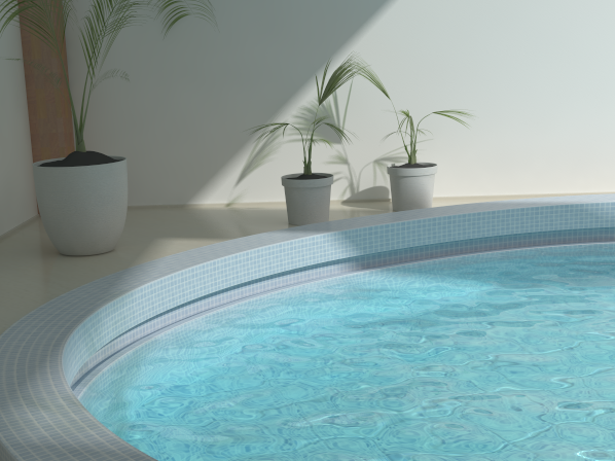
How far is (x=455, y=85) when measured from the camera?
7.97 metres

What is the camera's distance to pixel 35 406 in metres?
3.32

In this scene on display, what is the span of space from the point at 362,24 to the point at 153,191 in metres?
2.34

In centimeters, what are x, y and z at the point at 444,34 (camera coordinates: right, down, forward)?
(115, -165, 790)

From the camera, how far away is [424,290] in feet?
20.1

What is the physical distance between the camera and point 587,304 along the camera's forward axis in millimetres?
5742

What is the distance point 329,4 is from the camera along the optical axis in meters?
7.86

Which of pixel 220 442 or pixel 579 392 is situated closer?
pixel 220 442

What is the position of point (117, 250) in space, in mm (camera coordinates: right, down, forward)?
(-1356, 142, 6439)

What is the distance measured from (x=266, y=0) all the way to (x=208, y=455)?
508cm

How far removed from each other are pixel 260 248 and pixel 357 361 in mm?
1492

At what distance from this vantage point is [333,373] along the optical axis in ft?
15.1

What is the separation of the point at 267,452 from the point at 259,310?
212cm

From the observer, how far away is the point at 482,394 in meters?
4.29

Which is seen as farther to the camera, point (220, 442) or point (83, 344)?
point (83, 344)

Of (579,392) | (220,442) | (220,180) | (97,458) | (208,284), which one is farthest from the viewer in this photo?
(220,180)

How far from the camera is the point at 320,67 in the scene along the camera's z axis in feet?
26.1

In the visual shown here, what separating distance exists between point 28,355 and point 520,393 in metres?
2.26

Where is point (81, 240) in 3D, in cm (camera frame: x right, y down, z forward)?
(-155, 7, 618)

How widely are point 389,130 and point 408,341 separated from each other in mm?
3312

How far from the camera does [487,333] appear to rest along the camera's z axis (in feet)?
17.0

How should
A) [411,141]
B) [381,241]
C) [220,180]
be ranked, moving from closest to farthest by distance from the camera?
[381,241], [411,141], [220,180]

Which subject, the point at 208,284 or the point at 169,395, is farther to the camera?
the point at 208,284
